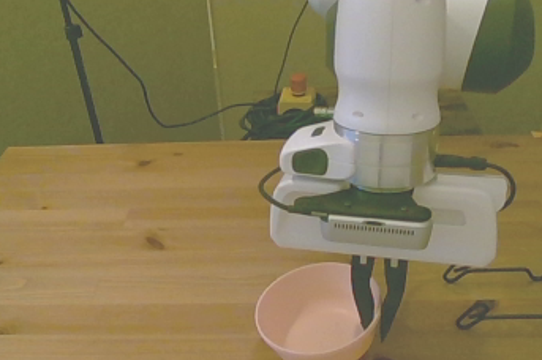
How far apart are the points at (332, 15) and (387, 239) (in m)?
0.197
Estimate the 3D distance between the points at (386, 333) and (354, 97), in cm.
23.7
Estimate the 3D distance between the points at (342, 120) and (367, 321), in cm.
20.3
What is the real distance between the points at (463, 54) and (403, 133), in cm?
10.3
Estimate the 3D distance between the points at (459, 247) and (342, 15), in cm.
21.6
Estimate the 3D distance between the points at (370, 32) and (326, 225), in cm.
17.7
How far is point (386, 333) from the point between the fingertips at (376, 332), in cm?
1.7
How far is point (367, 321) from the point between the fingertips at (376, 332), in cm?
2.4
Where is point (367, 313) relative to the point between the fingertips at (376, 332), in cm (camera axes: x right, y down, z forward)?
-1.2, -2.2, -1.9
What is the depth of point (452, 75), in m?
0.543
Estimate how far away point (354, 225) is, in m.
0.545
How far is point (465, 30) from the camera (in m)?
0.522
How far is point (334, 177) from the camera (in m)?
0.514
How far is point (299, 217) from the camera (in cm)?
55.5
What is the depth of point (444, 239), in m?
0.529
